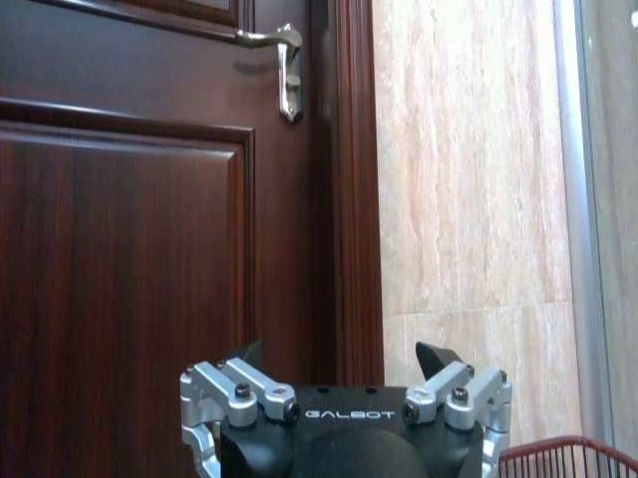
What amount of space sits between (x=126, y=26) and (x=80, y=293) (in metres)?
0.342

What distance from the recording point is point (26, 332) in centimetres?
48.5

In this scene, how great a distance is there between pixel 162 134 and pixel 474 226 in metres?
0.594

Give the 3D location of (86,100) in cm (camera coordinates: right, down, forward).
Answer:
(-37.9, -17.4, 52.4)

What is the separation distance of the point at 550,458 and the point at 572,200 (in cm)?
41.6

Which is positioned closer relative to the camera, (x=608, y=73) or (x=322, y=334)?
(x=322, y=334)

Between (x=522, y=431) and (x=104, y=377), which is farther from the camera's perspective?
(x=522, y=431)

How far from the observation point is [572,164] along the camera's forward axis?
2.390ft

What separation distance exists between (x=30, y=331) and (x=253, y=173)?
385 millimetres

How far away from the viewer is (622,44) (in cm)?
85.7

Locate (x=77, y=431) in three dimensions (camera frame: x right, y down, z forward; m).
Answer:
(-0.375, 0.218, 0.501)

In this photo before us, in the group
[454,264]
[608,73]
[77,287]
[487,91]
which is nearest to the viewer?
[77,287]

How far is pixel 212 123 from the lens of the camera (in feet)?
1.935

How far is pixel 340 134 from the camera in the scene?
0.559m

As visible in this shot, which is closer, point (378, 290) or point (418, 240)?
point (378, 290)

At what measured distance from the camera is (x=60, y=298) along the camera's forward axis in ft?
1.642

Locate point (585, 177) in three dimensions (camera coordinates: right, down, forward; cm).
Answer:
(58.9, -11.0, 71.6)

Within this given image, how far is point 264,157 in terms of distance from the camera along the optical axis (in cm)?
61.7

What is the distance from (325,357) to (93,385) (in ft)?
1.217

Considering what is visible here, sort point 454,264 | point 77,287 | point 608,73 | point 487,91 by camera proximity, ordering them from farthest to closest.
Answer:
point 608,73, point 487,91, point 454,264, point 77,287

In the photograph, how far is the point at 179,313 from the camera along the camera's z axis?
0.556m

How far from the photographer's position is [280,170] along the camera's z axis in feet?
2.051

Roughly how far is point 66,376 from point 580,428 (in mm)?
972
